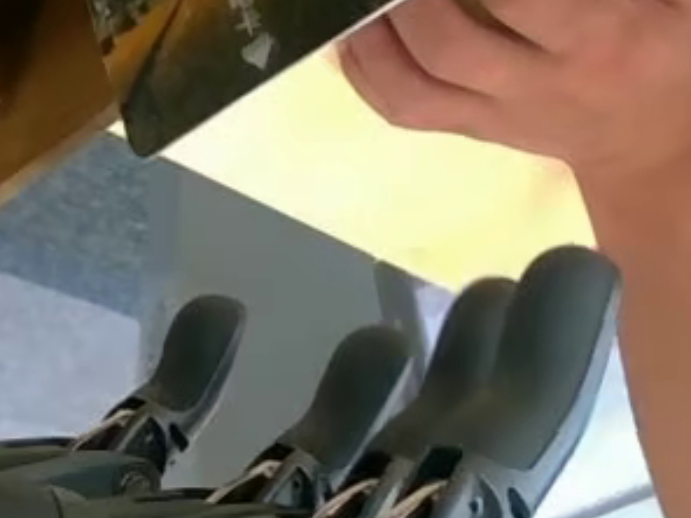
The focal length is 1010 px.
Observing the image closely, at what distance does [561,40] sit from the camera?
0.32m

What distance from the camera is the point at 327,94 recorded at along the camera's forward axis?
383mm

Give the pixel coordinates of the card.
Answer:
[264,17]

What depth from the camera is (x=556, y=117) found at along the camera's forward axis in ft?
1.13

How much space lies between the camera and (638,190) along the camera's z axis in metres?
0.37

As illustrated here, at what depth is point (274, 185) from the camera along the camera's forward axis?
42.6cm

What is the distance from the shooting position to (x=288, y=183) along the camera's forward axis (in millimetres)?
425
